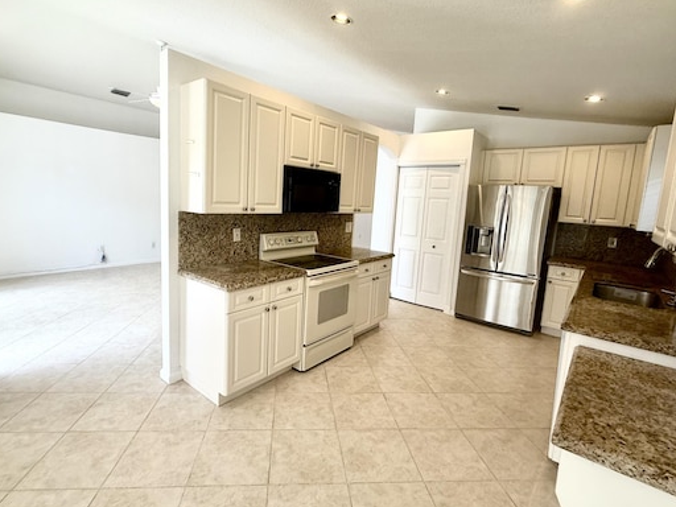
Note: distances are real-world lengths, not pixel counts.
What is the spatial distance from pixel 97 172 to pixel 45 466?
5820 millimetres

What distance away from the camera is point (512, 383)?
317cm

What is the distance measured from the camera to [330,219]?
13.1ft

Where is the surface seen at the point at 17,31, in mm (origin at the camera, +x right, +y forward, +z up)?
(-3620, 3521, 2512)

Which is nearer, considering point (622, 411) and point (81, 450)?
point (622, 411)

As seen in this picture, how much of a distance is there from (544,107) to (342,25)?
2830mm

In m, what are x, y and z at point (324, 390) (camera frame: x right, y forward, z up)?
(-0.13, 2.82, -1.11)

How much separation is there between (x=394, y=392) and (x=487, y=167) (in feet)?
11.4

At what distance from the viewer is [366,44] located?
8.56 ft

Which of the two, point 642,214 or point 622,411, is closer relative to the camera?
point 622,411

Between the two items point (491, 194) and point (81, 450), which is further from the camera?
point (491, 194)

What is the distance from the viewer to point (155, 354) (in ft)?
10.4

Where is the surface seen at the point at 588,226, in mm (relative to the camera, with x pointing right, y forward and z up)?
(3175, 4514, 358)

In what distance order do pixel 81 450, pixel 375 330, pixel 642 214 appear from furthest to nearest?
pixel 375 330, pixel 642 214, pixel 81 450

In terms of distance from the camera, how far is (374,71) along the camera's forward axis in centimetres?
332

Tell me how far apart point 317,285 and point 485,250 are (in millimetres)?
2521

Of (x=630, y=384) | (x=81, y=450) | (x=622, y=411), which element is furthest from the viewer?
(x=81, y=450)

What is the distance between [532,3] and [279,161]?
1929 millimetres

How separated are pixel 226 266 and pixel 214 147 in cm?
99

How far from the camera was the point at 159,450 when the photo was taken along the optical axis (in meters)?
2.03

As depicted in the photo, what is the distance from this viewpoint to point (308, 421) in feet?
7.92

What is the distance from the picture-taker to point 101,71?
4735 millimetres

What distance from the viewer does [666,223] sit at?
1.92m
